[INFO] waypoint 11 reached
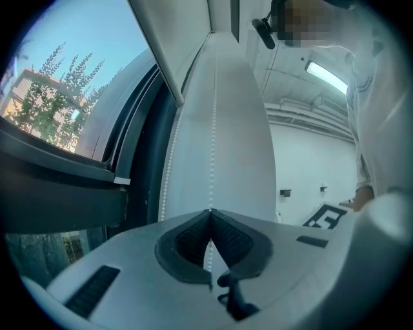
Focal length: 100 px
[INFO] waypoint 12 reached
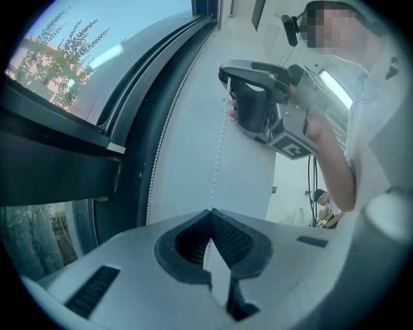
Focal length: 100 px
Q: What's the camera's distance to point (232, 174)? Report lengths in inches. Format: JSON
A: {"estimate_in": 6.7}
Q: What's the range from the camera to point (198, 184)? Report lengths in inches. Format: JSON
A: {"estimate_in": 6.8}
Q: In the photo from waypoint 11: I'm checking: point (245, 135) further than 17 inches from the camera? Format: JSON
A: {"estimate": false}
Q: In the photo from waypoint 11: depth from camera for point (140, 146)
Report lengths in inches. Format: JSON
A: {"estimate_in": 6.9}
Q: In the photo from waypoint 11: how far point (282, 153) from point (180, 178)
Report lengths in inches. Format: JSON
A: {"estimate_in": 81.8}
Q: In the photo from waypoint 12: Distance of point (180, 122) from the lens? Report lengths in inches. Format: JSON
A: {"estimate_in": 7.4}
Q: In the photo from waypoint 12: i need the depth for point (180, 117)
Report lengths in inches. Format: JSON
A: {"estimate_in": 7.5}
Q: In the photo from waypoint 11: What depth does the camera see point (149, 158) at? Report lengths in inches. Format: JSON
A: {"estimate_in": 6.7}
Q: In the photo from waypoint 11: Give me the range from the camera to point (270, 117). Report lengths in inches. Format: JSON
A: {"estimate_in": 67.0}
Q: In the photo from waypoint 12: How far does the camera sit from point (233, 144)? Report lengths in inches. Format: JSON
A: {"estimate_in": 7.0}
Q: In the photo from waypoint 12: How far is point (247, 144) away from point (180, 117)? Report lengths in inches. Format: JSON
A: {"estimate_in": 5.7}
